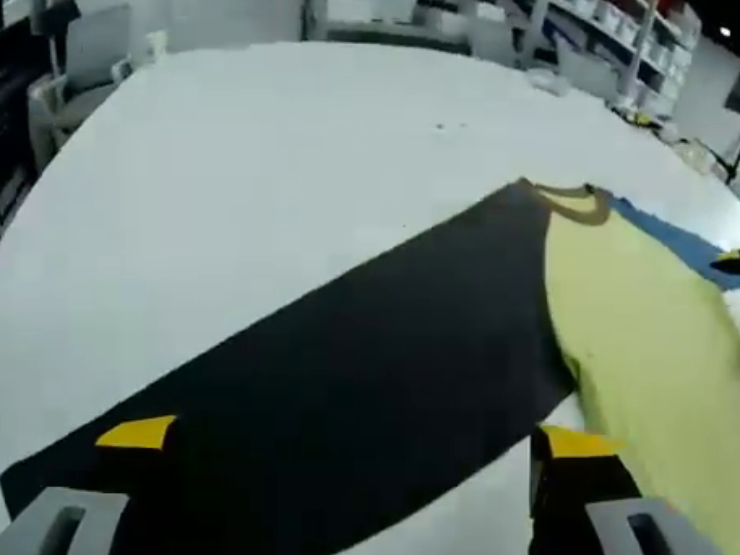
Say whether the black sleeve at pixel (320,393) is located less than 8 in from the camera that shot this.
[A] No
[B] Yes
[B] Yes
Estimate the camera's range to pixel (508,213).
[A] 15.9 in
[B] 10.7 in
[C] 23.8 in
[B] 10.7 in
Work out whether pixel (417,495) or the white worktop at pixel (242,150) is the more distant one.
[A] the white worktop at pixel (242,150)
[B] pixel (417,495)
[A] the white worktop at pixel (242,150)
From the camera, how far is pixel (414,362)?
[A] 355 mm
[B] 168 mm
[B] 168 mm
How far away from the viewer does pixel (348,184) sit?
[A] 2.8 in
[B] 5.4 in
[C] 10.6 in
[C] 10.6 in
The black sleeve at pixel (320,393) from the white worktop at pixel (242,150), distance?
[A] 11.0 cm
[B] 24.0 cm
[B] 24.0 cm
